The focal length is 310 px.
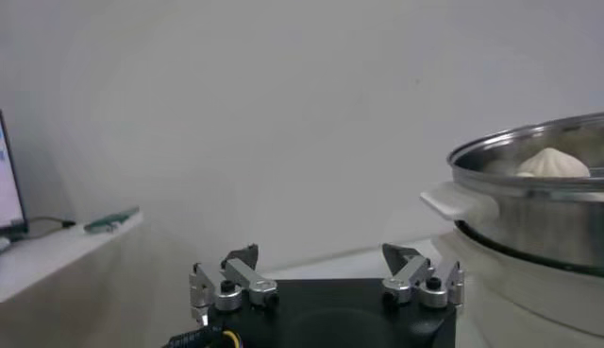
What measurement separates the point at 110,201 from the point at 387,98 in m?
0.623

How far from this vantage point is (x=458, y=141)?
2.033ft

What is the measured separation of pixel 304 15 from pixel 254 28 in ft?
0.323

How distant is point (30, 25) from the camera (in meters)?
0.605

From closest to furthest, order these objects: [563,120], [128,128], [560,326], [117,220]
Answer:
[560,326], [563,120], [117,220], [128,128]

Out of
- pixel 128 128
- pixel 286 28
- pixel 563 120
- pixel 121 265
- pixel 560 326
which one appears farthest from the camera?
pixel 121 265

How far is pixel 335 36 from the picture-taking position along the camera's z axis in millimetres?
588

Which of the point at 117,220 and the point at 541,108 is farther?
the point at 541,108

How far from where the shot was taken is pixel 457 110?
0.608m

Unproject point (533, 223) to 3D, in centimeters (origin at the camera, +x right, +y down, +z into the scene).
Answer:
(17.9, 3.6, 24.0)

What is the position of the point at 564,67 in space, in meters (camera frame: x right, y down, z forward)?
(0.500, -0.210, 0.590)

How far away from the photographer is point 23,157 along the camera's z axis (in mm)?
657

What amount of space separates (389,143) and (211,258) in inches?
17.90

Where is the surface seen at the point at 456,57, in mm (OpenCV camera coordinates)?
(290, -229, 589)

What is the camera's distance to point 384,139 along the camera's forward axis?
623 mm

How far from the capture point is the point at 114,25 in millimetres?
599

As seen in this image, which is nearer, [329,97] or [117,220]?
[117,220]

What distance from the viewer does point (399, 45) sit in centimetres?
58.8

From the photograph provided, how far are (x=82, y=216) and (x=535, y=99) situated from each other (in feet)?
3.199

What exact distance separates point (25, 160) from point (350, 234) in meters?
0.715

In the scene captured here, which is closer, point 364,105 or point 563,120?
point 563,120

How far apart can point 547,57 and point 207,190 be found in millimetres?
723

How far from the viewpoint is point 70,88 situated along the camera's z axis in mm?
627
